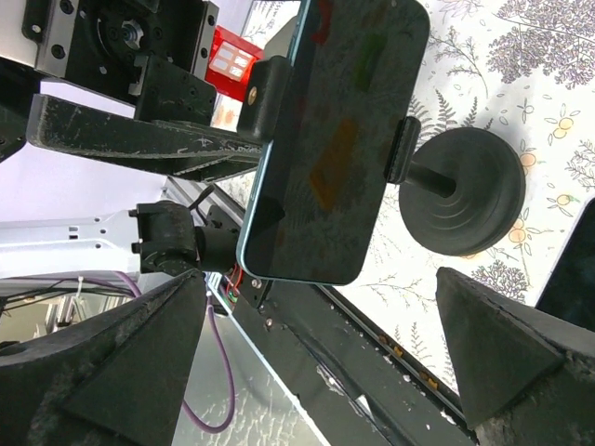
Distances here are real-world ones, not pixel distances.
1. Now find how far the spot at (327,242) is from the spot at (374,356). Use a full sentence.
The distance separating the spot at (374,356) and the spot at (327,242) is roughly 23.7 cm.
2. What depth does the camera see the spot at (262,137) at? Use a full sentence.
As far as I can tell, the spot at (262,137) is 16.7 cm from the camera.
3. i need the depth for the spot at (374,356)
Use a full sentence.
In this image, the depth of the spot at (374,356) is roughly 39.1 cm.
4. How far away does the spot at (69,145) sit from the point where this was shot? Use a full sentence.
The depth at the spot at (69,145) is 17.5 cm.
5. Quick one: depth of the spot at (109,350)? Use a full sentence.
The depth of the spot at (109,350) is 8.4 cm.
6. Would you say the spot at (327,242) or the spot at (425,388) is farther from the camera? Use a full sentence.
Between the spot at (327,242) and the spot at (425,388), the object deeper in the scene is the spot at (425,388).
